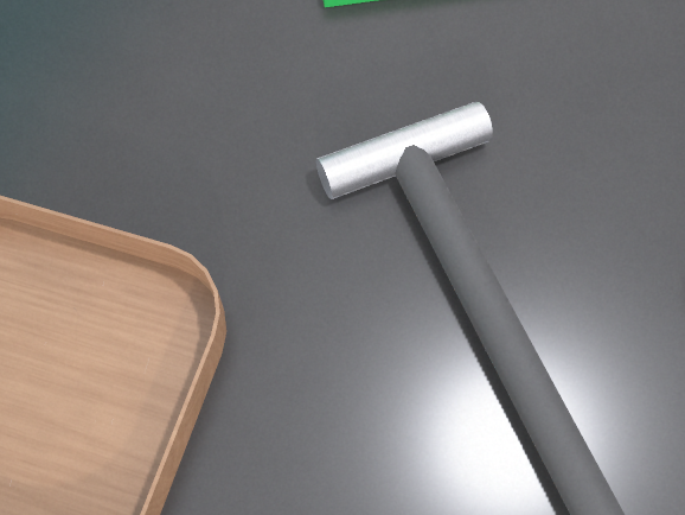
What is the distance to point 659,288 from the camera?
50.6 cm

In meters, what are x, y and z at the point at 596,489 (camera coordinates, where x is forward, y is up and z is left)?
(0.433, -0.118, -0.129)

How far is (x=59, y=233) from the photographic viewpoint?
20.26 inches

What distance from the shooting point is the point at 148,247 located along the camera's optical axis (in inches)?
19.26

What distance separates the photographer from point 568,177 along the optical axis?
1.764ft

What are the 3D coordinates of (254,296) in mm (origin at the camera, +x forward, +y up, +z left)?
(502, -23, 53)

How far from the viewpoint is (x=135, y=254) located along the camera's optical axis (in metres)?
0.507

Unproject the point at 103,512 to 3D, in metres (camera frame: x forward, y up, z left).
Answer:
(0.447, -0.136, 0.128)

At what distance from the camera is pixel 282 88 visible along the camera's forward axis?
565mm

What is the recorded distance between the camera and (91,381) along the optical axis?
1.563ft

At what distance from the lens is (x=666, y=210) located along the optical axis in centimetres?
52.8

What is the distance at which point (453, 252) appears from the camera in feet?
1.604
